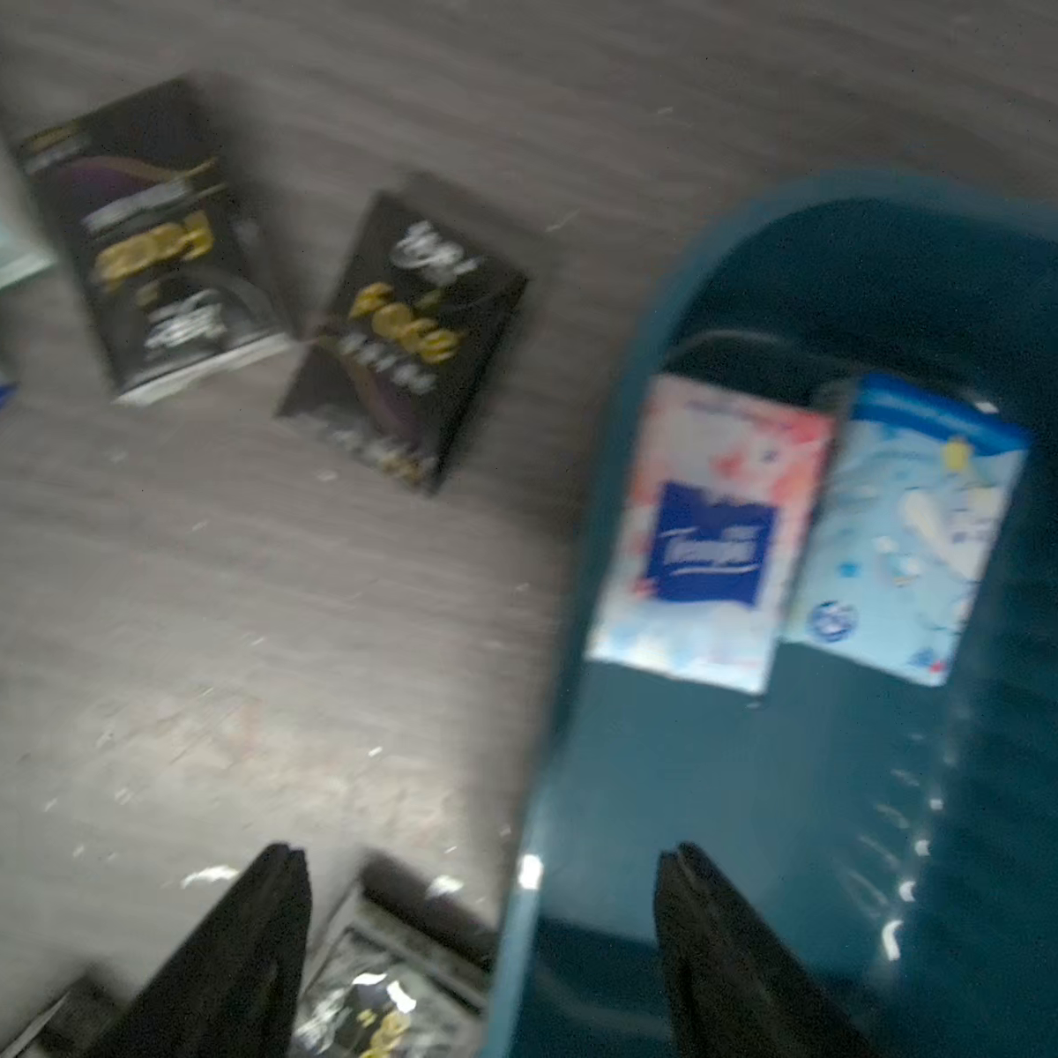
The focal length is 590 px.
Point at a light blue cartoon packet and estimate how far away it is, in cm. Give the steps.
Location: (926, 472)
Opposite edges: (819, 501), (986, 560)
Apparent size = √((986 − 819)² + (560 − 501)²) = 177 px
True size ≈ 4.9 cm
Depth = focal length × true size ÷ apparent size = 590 × 4.9 ÷ 177 = 16.3 cm
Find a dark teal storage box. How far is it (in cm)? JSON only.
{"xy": [985, 839], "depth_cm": 18.3}
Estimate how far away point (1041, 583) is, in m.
0.179
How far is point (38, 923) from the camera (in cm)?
19.1
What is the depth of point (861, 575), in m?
0.157
